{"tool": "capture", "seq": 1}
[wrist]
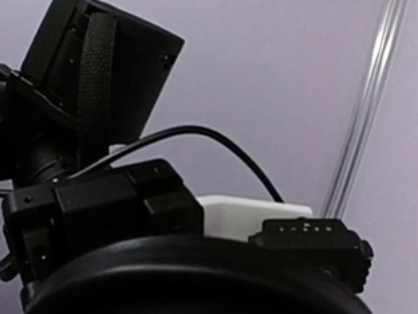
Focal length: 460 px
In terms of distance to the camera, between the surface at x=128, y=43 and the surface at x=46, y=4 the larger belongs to the surface at x=46, y=4.
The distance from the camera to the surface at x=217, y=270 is 71 mm.
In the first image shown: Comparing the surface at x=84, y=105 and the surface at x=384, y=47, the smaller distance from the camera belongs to the surface at x=84, y=105.
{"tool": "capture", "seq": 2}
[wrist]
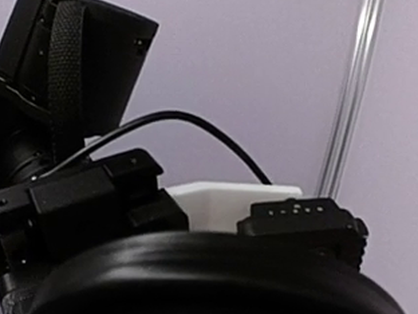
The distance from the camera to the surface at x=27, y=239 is 143 mm.
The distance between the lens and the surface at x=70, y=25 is 183 mm.
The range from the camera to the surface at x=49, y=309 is 69 mm.
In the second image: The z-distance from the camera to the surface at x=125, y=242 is 70 mm.
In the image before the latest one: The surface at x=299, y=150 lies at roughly 852 mm from the camera.
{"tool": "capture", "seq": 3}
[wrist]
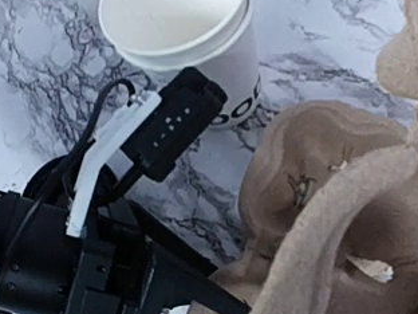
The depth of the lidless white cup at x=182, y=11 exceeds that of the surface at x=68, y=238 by 73 mm.
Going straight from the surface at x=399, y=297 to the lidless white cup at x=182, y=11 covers 202 mm.
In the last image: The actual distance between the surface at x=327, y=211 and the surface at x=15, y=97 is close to 408 mm.
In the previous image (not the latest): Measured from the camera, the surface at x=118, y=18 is 195 mm away.
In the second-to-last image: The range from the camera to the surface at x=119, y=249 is 69 mm.
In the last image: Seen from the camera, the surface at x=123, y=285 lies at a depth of 188 mm.
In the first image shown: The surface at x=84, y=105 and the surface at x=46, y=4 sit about 504 mm from each other.
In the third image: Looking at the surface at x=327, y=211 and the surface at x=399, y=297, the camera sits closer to the surface at x=327, y=211.
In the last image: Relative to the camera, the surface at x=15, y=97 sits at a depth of 424 mm.
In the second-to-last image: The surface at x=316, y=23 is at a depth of 805 mm.
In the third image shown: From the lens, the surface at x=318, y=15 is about 372 mm away.
